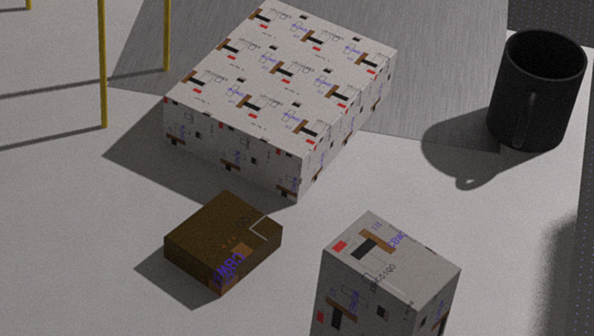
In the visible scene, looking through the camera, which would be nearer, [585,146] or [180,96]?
[180,96]

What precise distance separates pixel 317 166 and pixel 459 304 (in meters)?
0.206

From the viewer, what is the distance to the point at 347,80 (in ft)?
4.178

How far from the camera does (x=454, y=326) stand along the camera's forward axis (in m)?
1.128

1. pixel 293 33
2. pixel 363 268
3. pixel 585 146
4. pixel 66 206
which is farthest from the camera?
pixel 585 146

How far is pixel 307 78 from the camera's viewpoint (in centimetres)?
127.1

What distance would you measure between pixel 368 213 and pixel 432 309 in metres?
0.099

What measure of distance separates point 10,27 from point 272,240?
44.6 centimetres

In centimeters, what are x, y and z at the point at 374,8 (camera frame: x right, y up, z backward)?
(9.4, 19.4, -147.5)

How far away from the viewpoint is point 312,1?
1474 mm

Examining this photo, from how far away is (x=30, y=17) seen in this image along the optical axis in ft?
4.605

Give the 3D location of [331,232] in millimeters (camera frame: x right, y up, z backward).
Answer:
(34, -64, -1201)

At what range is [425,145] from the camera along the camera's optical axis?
1306 mm

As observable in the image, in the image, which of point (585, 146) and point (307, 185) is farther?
point (585, 146)

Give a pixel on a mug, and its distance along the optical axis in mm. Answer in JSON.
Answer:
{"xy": [531, 99], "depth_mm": 1238}

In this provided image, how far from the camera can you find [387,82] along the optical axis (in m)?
1.338

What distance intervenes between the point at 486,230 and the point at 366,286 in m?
0.293

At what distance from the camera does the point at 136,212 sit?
119.6 centimetres
